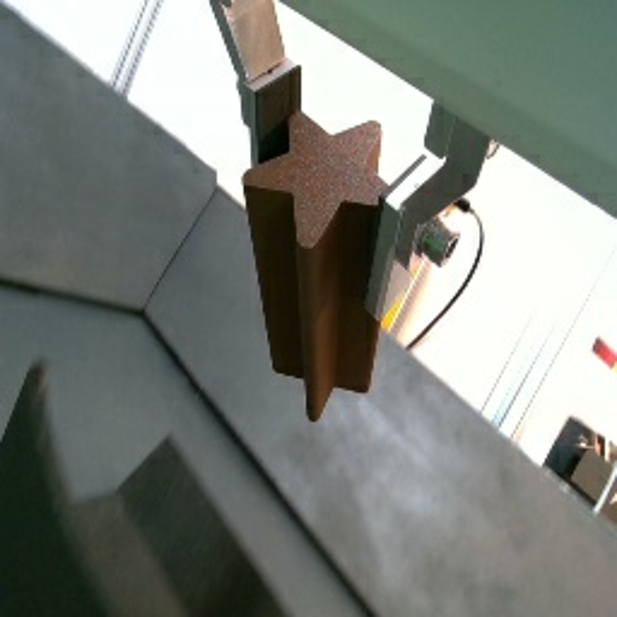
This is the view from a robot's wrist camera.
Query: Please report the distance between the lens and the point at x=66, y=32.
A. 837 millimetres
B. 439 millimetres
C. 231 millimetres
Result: A
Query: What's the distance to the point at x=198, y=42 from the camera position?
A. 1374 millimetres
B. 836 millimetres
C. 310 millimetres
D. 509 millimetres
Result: B
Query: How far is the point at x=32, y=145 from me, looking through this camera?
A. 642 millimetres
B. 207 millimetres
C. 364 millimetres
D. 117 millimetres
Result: C
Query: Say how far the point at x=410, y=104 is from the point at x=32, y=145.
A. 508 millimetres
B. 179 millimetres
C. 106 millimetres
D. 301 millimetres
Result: A
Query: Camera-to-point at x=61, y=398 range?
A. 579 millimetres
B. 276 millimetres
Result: B
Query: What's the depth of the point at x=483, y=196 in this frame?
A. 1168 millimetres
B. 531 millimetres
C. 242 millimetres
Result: B
